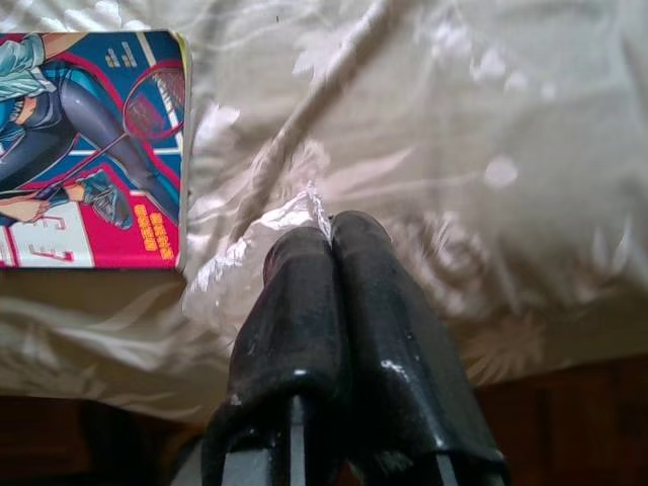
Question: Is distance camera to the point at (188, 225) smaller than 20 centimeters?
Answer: Nope.

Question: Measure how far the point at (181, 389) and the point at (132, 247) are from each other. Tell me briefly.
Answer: Around 11.5 centimeters, point to point.

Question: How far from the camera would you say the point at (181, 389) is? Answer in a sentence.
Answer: Its depth is about 29.4 centimeters.

